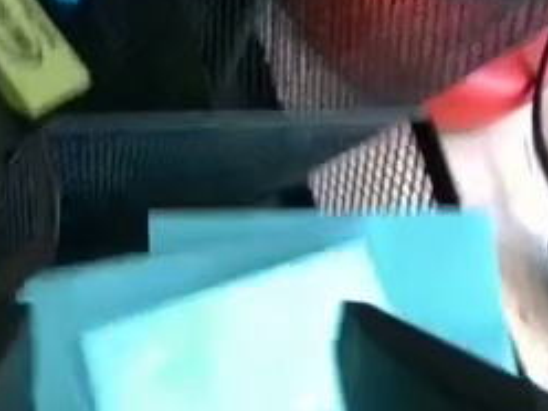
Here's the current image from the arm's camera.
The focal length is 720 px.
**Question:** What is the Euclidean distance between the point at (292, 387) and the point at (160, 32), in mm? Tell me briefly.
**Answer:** The Euclidean distance from the point at (292, 387) to the point at (160, 32) measures 94 mm.

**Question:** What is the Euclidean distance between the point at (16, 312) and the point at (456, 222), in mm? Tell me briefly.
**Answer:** The Euclidean distance from the point at (16, 312) to the point at (456, 222) measures 106 mm.

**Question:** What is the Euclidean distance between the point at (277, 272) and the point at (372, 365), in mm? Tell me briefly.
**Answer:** The Euclidean distance from the point at (277, 272) to the point at (372, 365) measures 48 mm.

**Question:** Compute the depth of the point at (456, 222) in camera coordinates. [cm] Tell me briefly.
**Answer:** The camera sees the point at (456, 222) at a depth of 17.0 cm.

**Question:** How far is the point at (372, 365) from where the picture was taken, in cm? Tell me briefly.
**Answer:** Looking through the camera, the point at (372, 365) is about 9.6 cm away.

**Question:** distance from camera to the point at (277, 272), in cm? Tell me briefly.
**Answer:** Relative to the camera, the point at (277, 272) sits at a depth of 14.2 cm.

